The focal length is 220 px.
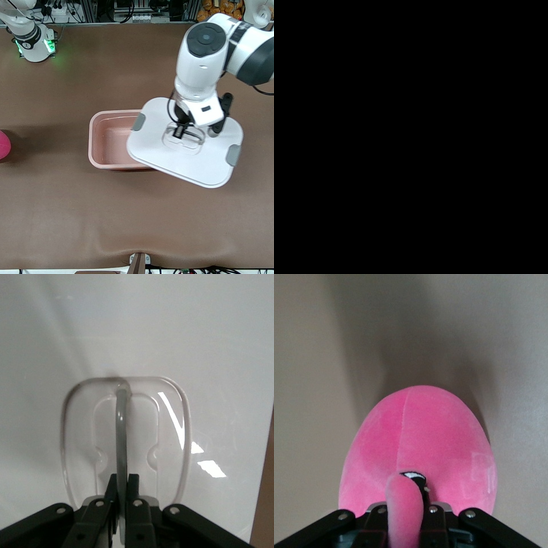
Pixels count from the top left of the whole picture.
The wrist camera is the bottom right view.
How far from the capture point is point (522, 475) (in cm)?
25.2

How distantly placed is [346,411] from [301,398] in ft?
0.27

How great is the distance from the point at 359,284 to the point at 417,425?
0.21m

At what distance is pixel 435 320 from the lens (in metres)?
0.26

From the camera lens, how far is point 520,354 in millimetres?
231

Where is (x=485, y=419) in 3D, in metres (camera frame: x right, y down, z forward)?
(0.089, 0.010, 0.257)

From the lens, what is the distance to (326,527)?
10.5cm

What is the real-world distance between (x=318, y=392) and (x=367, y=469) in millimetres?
206

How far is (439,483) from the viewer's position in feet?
0.52

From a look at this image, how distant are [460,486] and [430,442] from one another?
41 millimetres

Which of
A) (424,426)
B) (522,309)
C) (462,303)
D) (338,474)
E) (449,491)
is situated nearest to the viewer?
(449,491)

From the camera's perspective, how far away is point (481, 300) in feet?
0.77

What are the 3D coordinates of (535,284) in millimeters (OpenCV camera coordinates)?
(127, -129, 215)

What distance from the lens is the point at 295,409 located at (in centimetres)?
36.4

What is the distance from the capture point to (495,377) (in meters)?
0.24

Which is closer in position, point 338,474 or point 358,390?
point 358,390
